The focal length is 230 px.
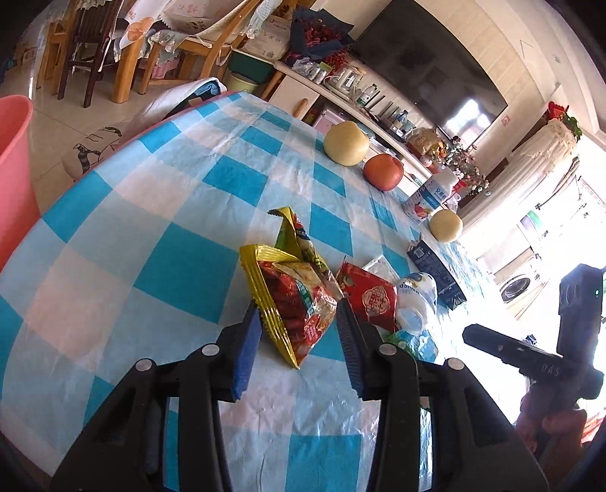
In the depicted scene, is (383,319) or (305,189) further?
(305,189)

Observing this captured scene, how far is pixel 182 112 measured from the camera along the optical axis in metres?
0.228

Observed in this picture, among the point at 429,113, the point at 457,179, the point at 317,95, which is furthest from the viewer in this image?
the point at 429,113

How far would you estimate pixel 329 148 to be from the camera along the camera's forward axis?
1.199 ft

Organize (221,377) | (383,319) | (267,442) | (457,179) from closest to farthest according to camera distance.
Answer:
(221,377), (267,442), (383,319), (457,179)

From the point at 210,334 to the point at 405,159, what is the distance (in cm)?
165.1

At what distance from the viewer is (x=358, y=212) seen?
0.310m

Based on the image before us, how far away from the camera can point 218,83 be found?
11.96 inches

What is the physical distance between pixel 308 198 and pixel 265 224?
83mm

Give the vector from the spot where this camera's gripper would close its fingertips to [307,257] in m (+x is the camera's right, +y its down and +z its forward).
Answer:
(0.005, -0.029, 0.008)

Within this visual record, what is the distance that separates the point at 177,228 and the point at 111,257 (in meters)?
0.052

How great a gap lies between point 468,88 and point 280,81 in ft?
4.574

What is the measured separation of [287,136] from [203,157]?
183 millimetres

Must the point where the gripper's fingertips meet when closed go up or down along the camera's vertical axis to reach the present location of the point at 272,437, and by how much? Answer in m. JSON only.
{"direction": "down", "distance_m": 0.071}

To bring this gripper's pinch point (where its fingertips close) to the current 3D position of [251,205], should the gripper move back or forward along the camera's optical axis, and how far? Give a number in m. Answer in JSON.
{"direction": "forward", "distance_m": 0.070}

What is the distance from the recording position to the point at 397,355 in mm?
69

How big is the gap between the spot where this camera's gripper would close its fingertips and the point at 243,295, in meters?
0.039

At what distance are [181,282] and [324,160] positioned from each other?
30.9 cm

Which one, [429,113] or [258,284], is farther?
[429,113]

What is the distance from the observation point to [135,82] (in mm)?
896

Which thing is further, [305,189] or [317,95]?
[317,95]

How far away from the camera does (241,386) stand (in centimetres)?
6.8

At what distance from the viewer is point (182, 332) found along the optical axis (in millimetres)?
109

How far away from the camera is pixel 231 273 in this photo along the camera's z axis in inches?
5.89

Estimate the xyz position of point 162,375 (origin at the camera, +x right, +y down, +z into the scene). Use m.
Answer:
(-0.047, 0.044, 0.060)

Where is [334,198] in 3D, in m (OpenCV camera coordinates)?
(0.046, -0.064, 0.296)

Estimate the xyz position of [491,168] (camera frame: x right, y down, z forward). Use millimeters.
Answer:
(1742, -717, 1482)
